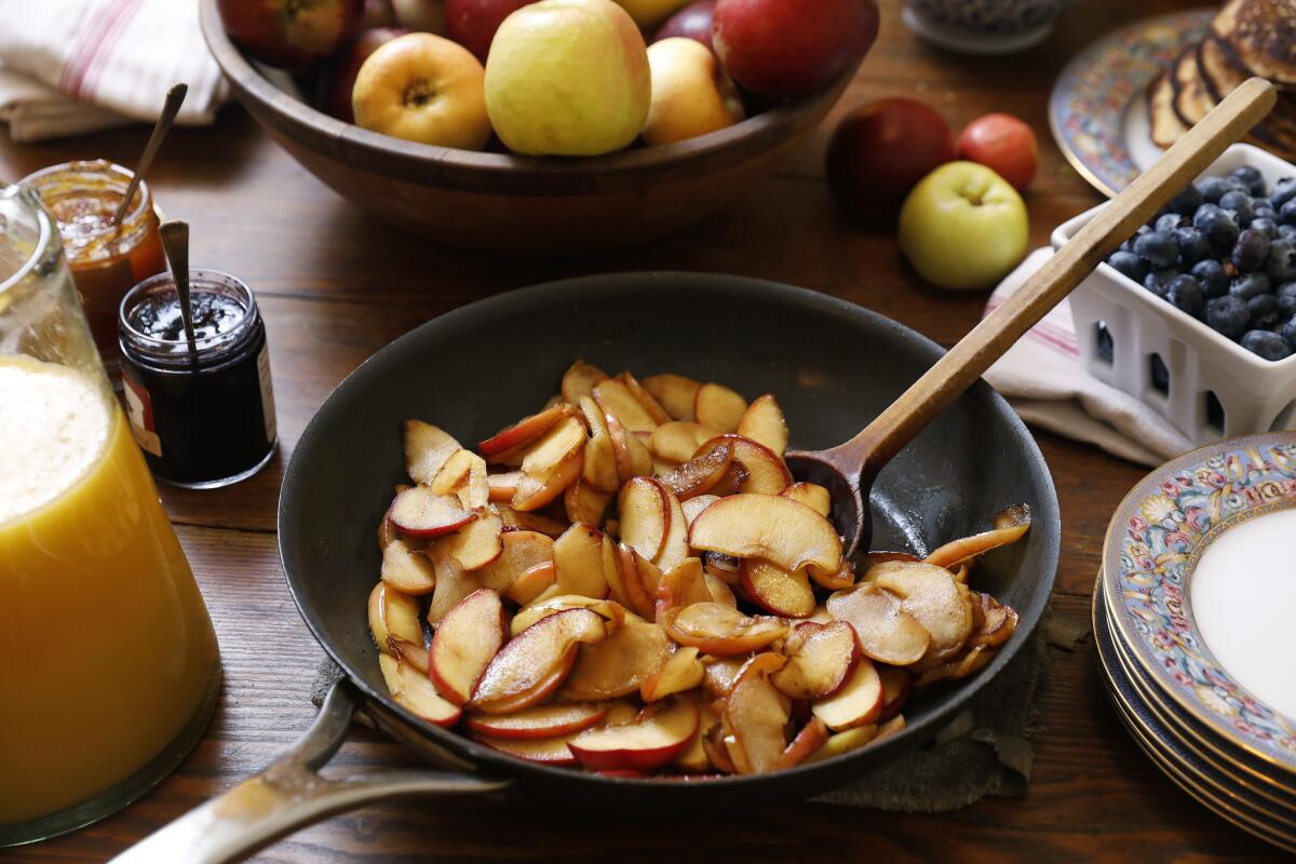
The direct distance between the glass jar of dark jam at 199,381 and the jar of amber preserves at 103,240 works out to 99 mm.
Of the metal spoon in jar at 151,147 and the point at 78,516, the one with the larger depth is the metal spoon in jar at 151,147.
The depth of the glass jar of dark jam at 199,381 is 780 mm.
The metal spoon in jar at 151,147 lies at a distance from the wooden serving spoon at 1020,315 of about 388 mm.
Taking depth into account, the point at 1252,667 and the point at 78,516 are 431 mm apart.
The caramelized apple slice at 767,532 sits 747 mm from the camera.
